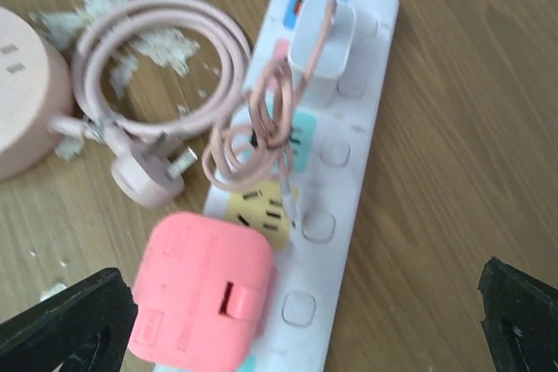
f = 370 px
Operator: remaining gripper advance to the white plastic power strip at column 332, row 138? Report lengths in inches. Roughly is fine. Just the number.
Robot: 5
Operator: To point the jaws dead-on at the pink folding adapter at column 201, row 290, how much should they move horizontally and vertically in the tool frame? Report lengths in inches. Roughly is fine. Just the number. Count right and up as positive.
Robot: [-2, -2]
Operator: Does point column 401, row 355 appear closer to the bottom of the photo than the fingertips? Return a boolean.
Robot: true
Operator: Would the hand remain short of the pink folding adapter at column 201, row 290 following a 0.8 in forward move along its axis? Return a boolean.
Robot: true
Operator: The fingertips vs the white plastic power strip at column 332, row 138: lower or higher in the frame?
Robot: lower
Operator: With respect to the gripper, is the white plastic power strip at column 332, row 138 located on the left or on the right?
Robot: right
